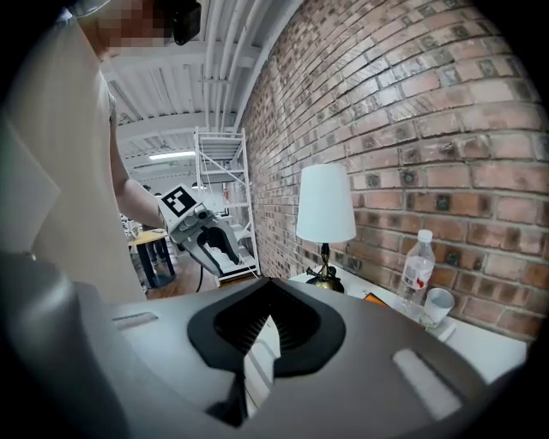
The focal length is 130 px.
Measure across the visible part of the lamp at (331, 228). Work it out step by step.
Real span: about 15.6 cm
Edge pixels: (297, 228), (355, 228)
Span in pixels = 355 - 297 = 58 px
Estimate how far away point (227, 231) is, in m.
0.271
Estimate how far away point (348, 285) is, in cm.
40.9
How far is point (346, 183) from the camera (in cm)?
30.8
